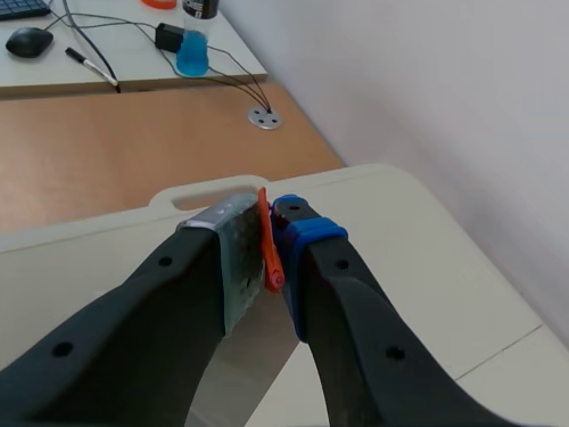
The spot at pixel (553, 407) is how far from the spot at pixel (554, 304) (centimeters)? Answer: 24.0 centimeters
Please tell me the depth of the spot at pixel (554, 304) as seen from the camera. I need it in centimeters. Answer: 60.2 centimeters
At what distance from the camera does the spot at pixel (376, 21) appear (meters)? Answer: 0.760 meters
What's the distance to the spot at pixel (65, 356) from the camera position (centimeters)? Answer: 6.4 centimeters
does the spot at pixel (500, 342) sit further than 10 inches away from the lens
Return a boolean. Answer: true
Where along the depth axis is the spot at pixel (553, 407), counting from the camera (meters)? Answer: 0.405 meters
